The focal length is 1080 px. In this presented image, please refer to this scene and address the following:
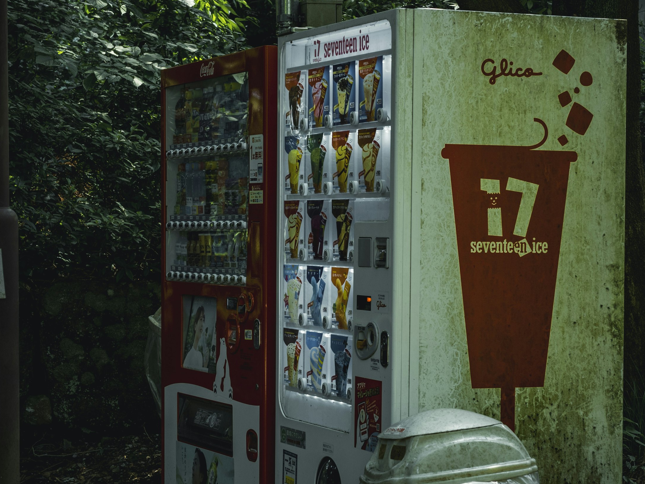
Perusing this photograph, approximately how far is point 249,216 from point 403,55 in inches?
53.6

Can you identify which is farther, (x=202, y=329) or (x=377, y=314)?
(x=202, y=329)

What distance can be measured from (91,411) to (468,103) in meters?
5.15

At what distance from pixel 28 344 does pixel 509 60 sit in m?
5.26

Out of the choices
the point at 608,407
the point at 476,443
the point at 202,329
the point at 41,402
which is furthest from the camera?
the point at 41,402

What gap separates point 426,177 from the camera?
454cm

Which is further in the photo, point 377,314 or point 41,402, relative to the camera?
point 41,402

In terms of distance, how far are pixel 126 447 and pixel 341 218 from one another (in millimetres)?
4109

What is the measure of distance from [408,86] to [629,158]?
249cm

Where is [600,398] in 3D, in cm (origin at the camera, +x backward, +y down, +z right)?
(-483, 71, 125)

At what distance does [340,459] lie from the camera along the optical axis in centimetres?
483

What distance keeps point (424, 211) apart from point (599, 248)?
2.94 feet

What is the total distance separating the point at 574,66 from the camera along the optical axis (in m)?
4.79

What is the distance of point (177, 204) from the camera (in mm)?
6519

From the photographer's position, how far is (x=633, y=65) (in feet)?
21.2

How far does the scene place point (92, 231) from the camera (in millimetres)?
8737

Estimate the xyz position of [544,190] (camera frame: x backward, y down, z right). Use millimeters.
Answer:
(-4749, -229, 981)

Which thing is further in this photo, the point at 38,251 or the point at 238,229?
the point at 38,251

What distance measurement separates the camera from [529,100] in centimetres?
473

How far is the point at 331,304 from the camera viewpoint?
5176 mm

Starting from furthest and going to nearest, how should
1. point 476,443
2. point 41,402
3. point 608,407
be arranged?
point 41,402
point 608,407
point 476,443

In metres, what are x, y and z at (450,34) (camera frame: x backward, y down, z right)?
(-4.60, -0.88, 0.54)

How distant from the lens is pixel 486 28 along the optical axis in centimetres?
465
